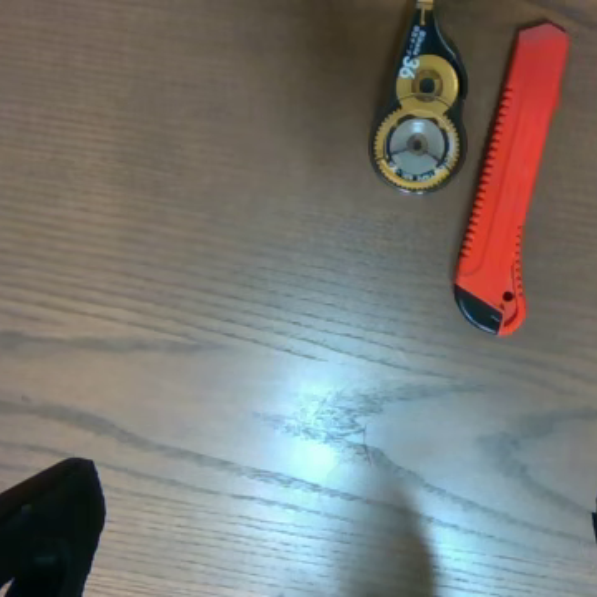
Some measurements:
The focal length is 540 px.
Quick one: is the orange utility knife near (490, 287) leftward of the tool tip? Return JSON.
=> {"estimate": false}
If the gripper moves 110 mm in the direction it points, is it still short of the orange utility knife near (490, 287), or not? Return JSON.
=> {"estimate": true}
